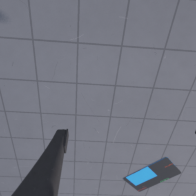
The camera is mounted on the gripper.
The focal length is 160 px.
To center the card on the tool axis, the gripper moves 3 in right and 7 in down.
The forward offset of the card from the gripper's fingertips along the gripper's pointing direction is 3 in.
